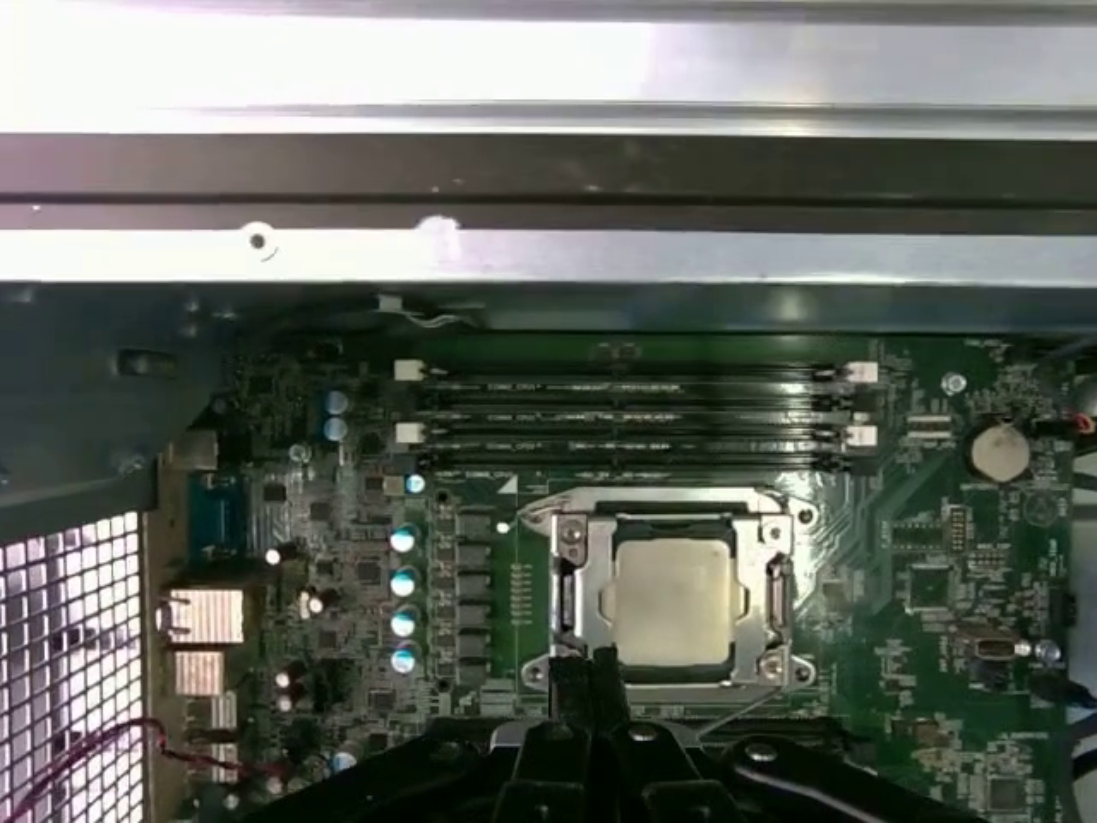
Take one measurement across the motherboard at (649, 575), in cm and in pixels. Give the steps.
True size ≈ 30.3 cm
Endpoints: (180, 573), (1067, 577)
Size in pixels = √((1067 − 180)² + (577 − 573)²) = 887 px
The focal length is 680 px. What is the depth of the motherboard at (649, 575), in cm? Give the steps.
Depth = focal length × true size ÷ size in pixels = 680 × 30.3 ÷ 887 = 23.2 cm
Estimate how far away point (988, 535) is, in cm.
23.8
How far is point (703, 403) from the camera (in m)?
0.233
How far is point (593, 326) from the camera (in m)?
0.225
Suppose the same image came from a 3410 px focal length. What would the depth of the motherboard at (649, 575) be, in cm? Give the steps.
Depth = focal length × true size ÷ size in pixels = 3410 × 30.3 ÷ 887 = 116.5 cm
